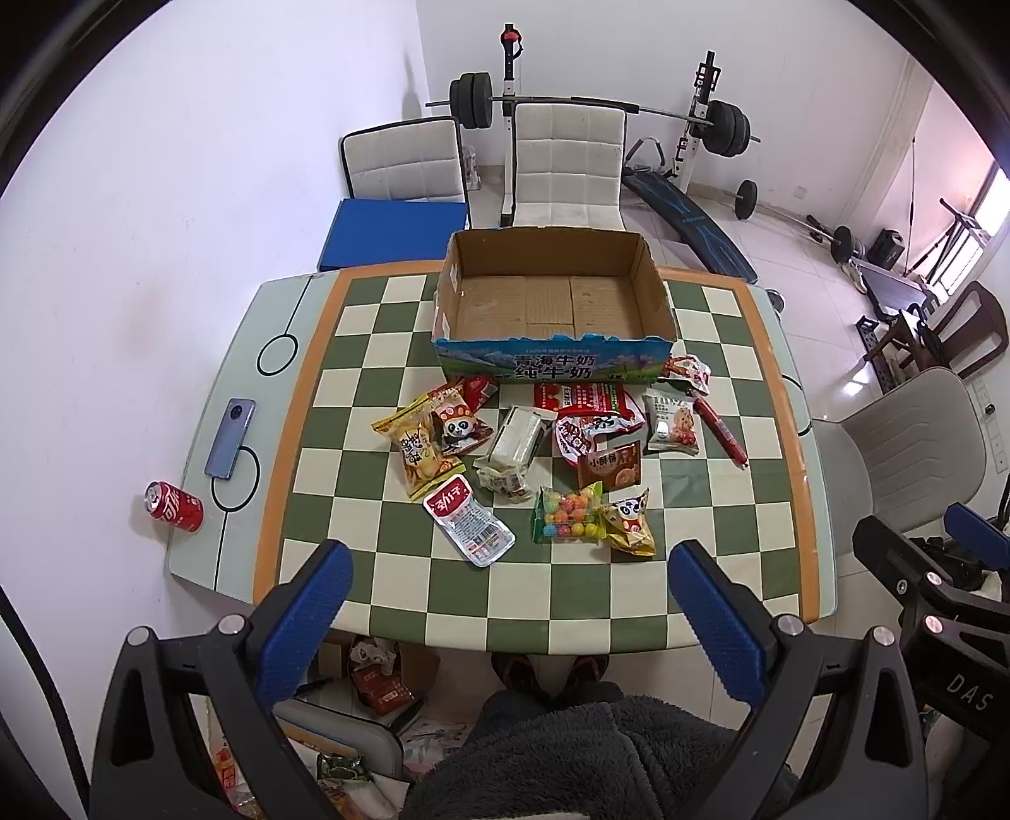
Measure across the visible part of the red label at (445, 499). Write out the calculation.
Physical span ~ 6.4 cm
Endpoints: (430, 512), (466, 484)
Span in pixels = sqrt((466 - 430)**2 + (512 - 484)**2) = 46 px
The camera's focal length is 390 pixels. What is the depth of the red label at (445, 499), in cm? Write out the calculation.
Depth = focal length * physical span / span in pixels = 390 * 6.4 / 46 = 54.3 cm
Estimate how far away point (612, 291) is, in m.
0.67
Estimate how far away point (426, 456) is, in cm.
52.3
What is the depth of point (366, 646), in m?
0.86
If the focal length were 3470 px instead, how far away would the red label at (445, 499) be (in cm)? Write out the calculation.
Depth = focal length * physical span / span in pixels = 3470 * 6.4 / 46 = 482.8 cm
